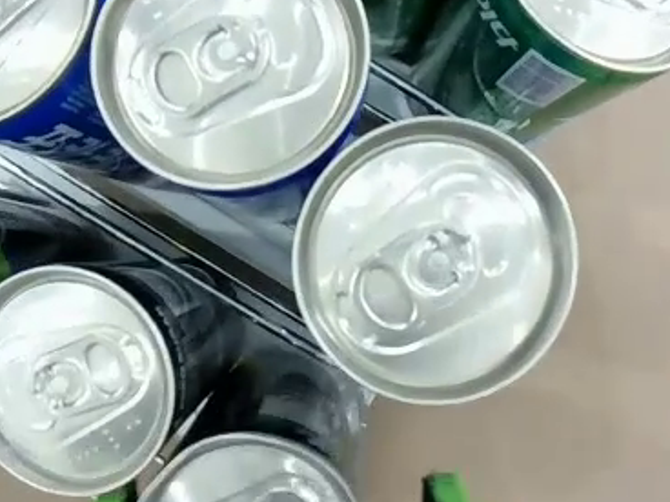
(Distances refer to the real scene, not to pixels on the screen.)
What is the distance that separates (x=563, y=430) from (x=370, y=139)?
19.8cm

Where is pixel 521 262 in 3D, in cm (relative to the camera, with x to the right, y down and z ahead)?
(3.4, 0.2, 11.8)

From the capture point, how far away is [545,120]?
0.17m

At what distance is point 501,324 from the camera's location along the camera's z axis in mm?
118

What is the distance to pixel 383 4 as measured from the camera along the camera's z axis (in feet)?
0.59

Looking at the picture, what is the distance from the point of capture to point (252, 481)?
5.26 inches

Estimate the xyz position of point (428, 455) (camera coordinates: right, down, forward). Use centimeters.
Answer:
(4.0, 8.4, 26.1)

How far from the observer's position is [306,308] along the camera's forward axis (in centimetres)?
11.4

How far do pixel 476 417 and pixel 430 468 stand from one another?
2.8 centimetres

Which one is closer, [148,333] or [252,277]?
[148,333]

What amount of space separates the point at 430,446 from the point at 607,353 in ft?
0.28

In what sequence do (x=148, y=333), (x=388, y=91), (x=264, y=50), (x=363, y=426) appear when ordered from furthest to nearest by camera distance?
(x=363, y=426)
(x=388, y=91)
(x=148, y=333)
(x=264, y=50)

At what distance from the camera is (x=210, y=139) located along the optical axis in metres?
0.12

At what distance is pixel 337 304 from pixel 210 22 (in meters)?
0.06

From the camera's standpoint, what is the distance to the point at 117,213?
0.827 ft

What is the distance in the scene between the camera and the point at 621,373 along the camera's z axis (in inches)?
10.31

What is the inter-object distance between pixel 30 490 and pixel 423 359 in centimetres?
22.6

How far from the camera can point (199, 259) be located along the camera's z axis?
0.25 metres

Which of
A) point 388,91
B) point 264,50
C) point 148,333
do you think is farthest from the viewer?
point 388,91

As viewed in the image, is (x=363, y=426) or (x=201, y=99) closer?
(x=201, y=99)

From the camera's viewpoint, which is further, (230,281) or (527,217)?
(230,281)

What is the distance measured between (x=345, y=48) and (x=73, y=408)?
3.74 inches

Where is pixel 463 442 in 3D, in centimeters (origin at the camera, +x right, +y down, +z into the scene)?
(5.4, 7.9, 26.1)
